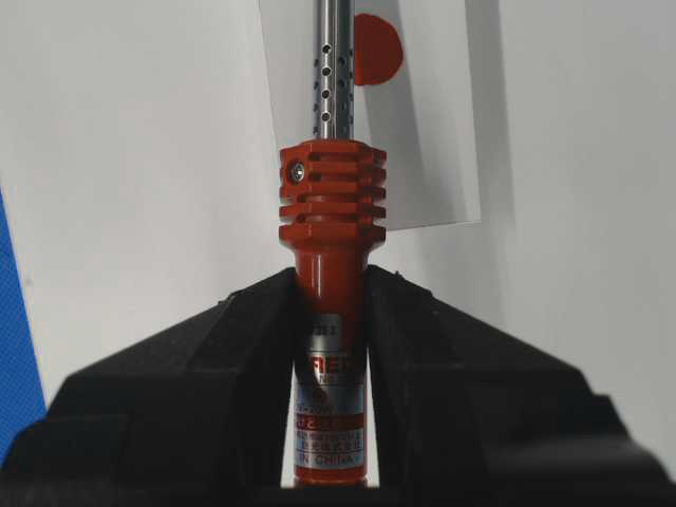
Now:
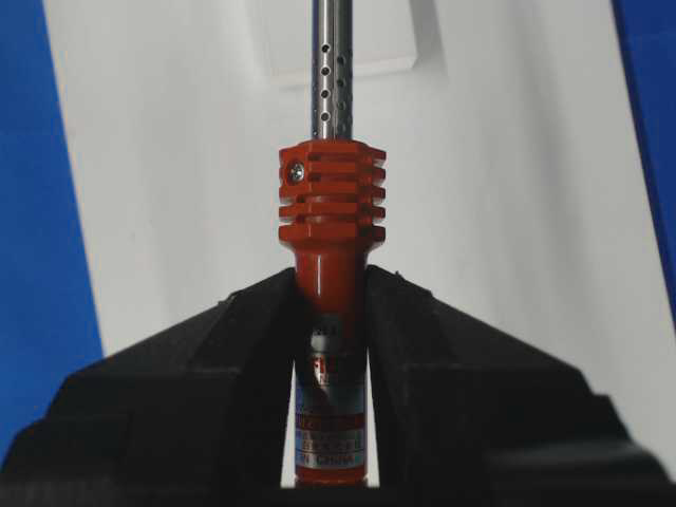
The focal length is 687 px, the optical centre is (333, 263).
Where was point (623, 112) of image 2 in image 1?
out of view
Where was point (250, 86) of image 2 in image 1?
[260, 229]
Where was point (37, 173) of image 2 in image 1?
out of view
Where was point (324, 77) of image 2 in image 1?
moved
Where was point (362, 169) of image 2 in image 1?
moved
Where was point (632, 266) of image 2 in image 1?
out of view
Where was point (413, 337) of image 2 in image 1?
on the gripper
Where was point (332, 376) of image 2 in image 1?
moved
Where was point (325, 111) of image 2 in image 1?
moved
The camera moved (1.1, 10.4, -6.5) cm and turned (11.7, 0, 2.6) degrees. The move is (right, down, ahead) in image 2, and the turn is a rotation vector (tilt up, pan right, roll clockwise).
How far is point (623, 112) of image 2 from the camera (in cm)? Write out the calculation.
Same point in image 1: out of view, so can't triangulate
Estimated depth ≈ 27.2 cm
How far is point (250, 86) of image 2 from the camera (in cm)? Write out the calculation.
Same point in image 1: (260, 229)
Lens distortion: small
Corrected for the turn = (260, 229) rotated by (-11.7, 0, -2.6) degrees = (261, 374)
Shift in y = 374 − 86 = 288 px
Pixels from centre = 374 − 263 = 111 px
Depth = (focal length × move down − pixels from centre × move ahead) / shift = (687 × 10.4 − 111 × (-6.5)) / 288 = (7144.8 − (-721.5)) / 288 = 7866.3 / 288 = 27.3 cm
